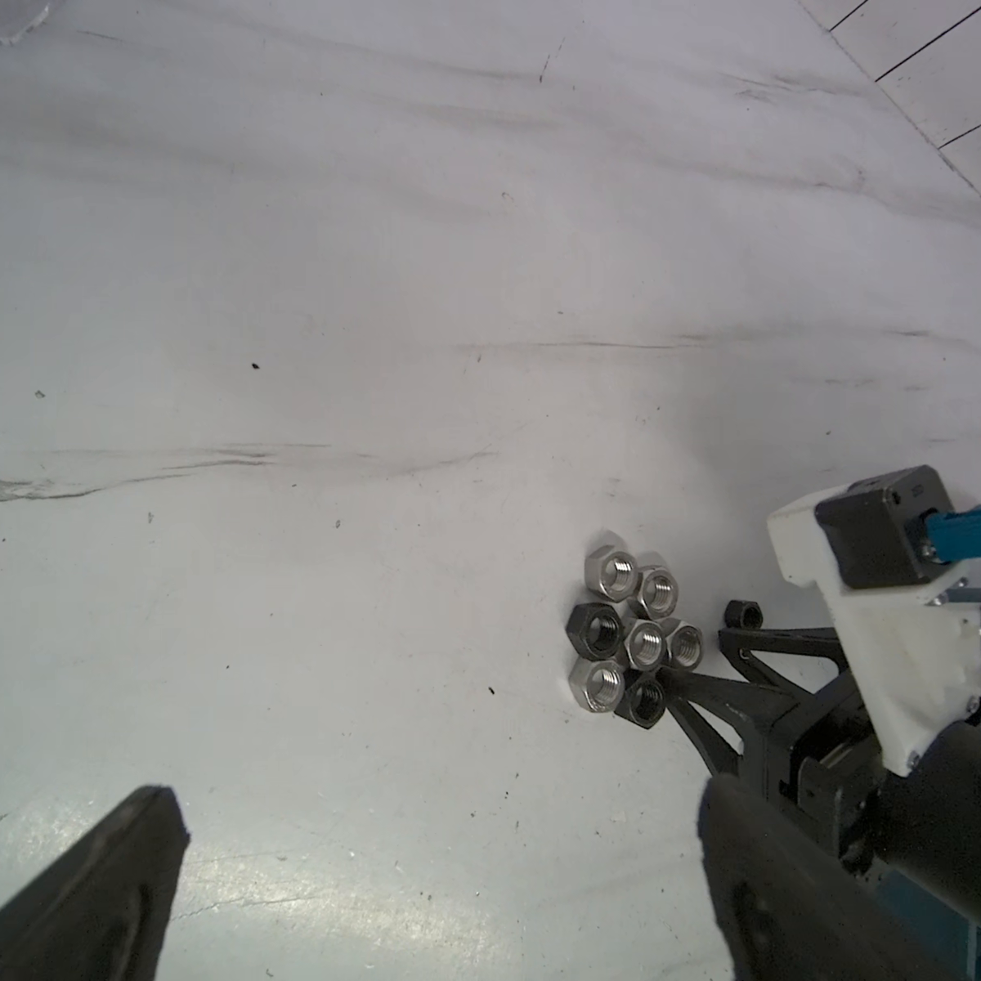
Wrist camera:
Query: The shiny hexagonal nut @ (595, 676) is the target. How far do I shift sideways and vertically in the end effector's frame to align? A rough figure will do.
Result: 9 centimetres to the right, 11 centimetres down.
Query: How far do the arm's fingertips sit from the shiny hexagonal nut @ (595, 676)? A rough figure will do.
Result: 20 centimetres.
